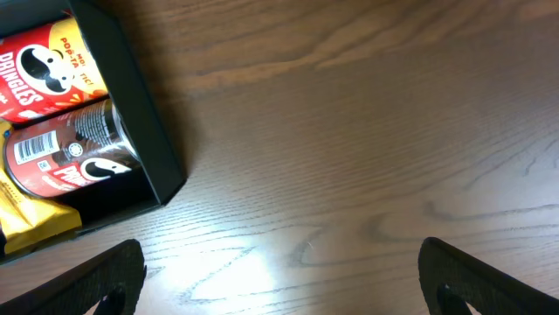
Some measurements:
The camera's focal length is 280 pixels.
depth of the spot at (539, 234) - 361 mm.
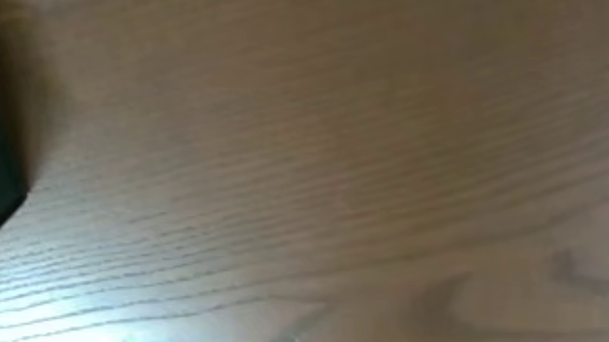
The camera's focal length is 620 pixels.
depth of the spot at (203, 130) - 305 mm.
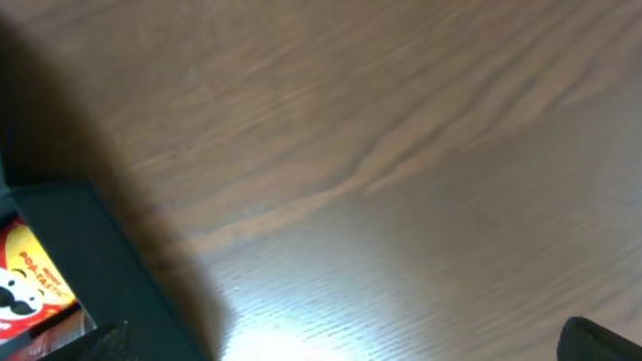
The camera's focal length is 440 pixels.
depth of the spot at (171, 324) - 325 mm.
